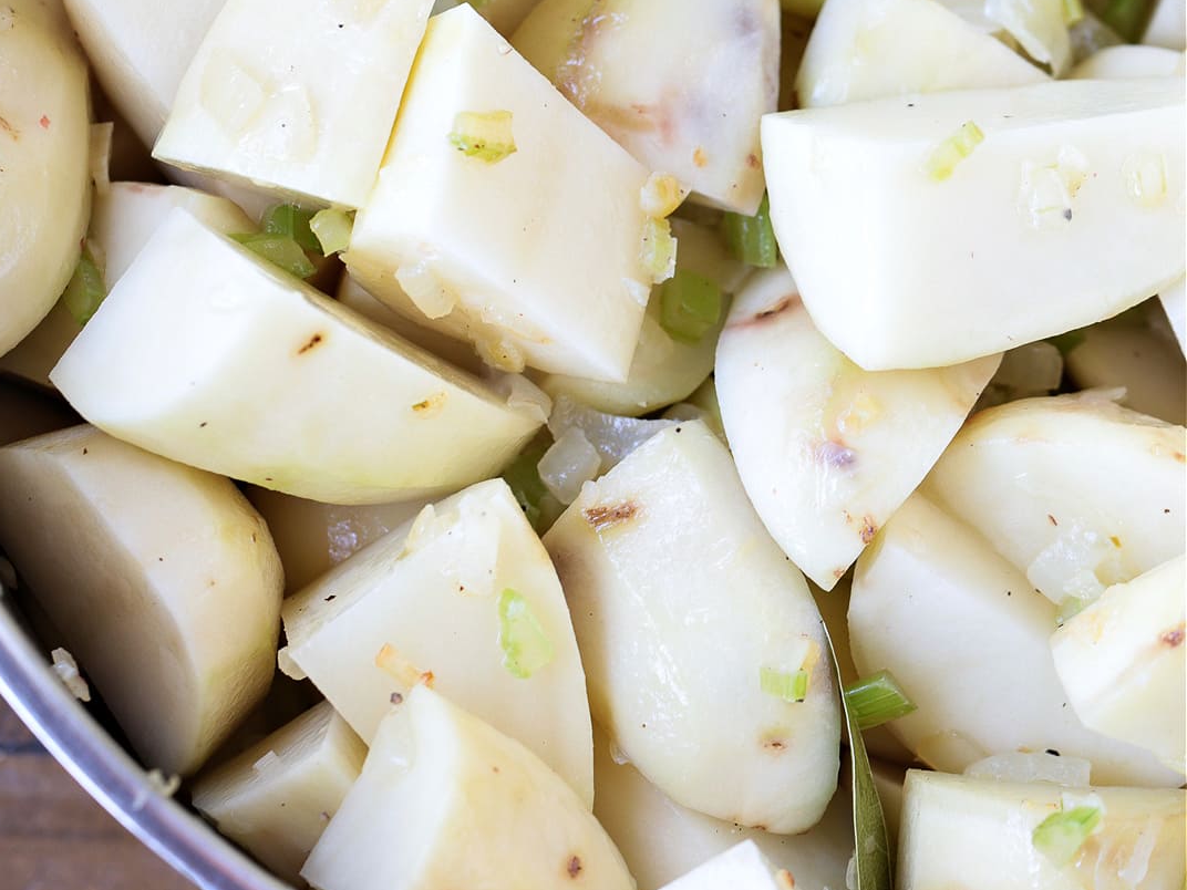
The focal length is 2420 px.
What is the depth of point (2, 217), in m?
0.287
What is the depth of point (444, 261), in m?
0.288
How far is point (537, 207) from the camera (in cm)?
29.4
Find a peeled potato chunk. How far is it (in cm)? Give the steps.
Position in the image: (279, 380)
Opposite edges: (88, 324), (514, 452)
Size in pixels = √((514 − 88)² + (452 − 324)²) = 445 px
True size ≈ 5.3 cm
Distance from the camera = focal length × true size ÷ size in pixels = 2420 × 5.3 ÷ 445 = 28.8 cm
